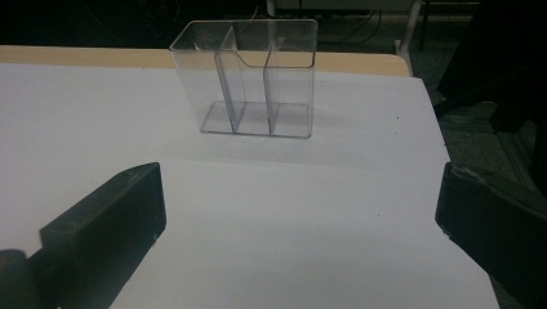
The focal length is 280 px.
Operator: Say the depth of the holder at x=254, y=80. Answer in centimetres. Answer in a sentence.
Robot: It's 25.1 cm away.
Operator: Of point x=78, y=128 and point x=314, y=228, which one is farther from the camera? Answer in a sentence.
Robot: I think point x=78, y=128.
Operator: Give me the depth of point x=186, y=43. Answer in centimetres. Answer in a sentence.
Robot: I'd estimate 26.8 cm.
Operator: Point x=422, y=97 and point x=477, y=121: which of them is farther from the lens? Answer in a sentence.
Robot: Point x=477, y=121 sits farther back.
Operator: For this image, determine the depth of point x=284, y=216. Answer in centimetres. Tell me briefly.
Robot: Maybe 24.0 cm.
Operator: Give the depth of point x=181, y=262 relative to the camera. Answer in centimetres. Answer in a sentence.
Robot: Point x=181, y=262 sits about 22.0 cm away.
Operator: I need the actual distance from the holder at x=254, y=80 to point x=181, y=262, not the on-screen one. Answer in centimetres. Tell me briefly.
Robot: Around 16.4 cm, point to point.
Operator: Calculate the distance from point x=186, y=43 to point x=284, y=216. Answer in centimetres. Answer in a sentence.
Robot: It comes to 18.8 cm.
